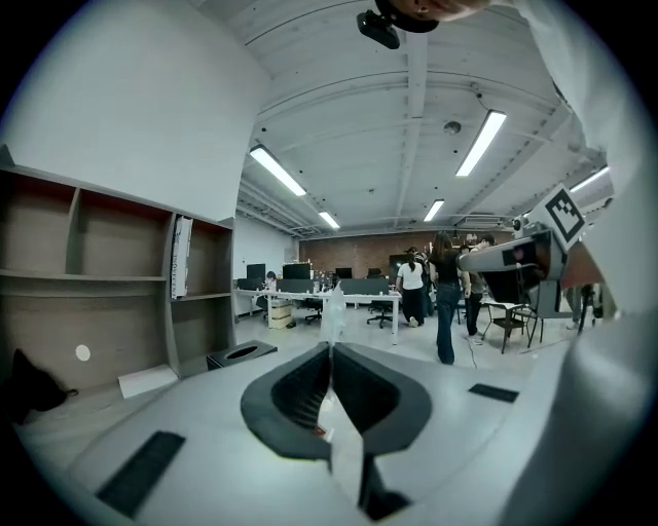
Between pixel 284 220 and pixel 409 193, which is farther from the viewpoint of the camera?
pixel 284 220

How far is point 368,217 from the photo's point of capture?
458.3cm

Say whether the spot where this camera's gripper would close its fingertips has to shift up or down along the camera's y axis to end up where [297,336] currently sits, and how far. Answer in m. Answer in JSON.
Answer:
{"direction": "down", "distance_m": 1.255}

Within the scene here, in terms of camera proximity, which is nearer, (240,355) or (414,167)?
(240,355)

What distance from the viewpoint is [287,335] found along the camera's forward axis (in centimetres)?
271.7

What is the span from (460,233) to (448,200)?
1728mm

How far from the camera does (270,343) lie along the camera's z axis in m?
2.312

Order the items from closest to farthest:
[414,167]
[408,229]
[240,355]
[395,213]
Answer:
[240,355] < [414,167] < [395,213] < [408,229]

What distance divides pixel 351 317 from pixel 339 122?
3.892 metres

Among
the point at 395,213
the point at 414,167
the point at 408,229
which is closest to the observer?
the point at 414,167

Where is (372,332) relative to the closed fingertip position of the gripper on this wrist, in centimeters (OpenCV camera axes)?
(86.1, 119.4, 257.1)

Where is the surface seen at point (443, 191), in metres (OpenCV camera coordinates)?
(2.665, -1.682, 2.808)

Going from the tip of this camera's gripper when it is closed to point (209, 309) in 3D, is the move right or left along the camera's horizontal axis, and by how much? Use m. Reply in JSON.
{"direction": "left", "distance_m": 0.513}

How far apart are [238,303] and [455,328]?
15.897 feet

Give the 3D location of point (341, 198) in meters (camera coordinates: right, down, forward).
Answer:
(0.376, -1.592, 3.490)

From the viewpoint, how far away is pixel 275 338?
2.552 meters

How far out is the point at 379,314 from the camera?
12.767ft

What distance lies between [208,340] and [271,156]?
6.231 feet

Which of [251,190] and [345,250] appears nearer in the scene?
[251,190]

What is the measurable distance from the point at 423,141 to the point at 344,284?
2.460 metres

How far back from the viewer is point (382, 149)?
191.1cm

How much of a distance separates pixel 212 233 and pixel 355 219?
4.671 m

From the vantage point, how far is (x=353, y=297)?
7.656 ft

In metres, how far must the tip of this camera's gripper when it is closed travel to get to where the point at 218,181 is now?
0.857

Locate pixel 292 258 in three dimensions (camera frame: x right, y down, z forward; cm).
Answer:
(-121.4, -26.0, 551.6)

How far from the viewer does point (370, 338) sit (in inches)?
94.74

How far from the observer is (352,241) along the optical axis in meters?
5.317
